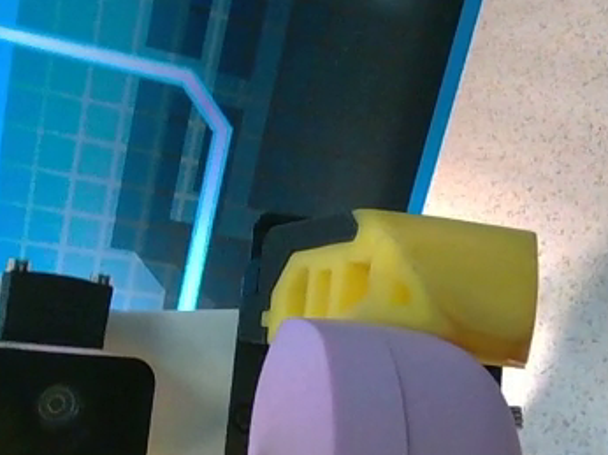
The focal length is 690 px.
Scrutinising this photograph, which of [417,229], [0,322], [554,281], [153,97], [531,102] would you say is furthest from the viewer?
[153,97]

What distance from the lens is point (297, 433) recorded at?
0.082 metres

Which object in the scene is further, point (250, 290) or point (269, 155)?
point (269, 155)

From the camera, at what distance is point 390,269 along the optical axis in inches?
4.41

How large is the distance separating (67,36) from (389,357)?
0.650m

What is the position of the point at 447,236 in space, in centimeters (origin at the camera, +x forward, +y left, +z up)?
(11.0, -2.3, -0.1)

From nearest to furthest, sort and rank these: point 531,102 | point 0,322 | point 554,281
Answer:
1. point 0,322
2. point 554,281
3. point 531,102

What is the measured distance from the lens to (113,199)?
70.9 cm

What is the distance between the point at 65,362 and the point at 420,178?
629mm

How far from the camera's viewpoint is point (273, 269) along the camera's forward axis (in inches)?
5.94

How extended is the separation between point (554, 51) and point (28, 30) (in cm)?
46.3

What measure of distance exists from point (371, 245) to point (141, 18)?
1.994 ft

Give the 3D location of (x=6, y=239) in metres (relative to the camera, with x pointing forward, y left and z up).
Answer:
(0.701, 0.286, -0.013)

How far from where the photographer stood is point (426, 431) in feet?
0.253

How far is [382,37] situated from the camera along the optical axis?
0.716m

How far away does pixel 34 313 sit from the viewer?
16.0cm

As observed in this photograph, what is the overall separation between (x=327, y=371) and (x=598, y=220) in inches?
15.35

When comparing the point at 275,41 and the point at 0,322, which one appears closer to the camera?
the point at 0,322

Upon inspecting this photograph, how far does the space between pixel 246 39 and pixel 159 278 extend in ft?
0.854

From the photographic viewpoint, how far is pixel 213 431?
17.3cm

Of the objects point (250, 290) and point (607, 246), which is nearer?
point (250, 290)

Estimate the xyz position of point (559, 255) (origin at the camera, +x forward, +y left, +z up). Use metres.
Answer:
(0.457, -0.176, -0.019)

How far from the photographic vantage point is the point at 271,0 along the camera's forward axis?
0.686 meters
